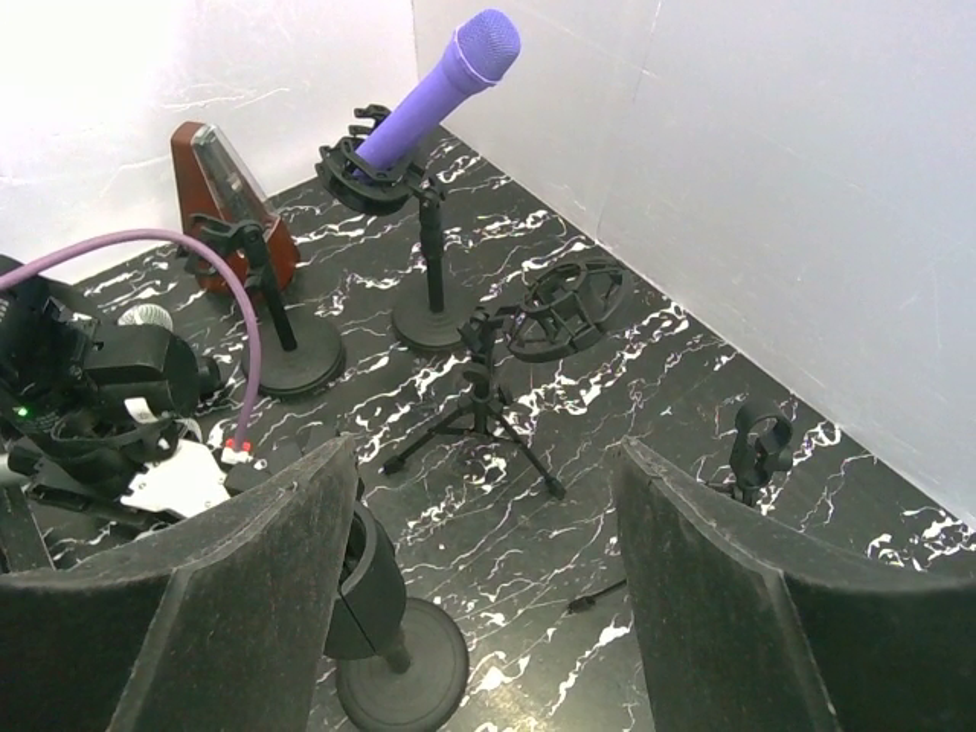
What lateral correction lines the TCP up with the mic at (482, 49) in mm?
4 mm to the left
remaining TCP advance to the mic at (482, 49)?
Options: 386 mm | 135 mm | 228 mm
386 mm
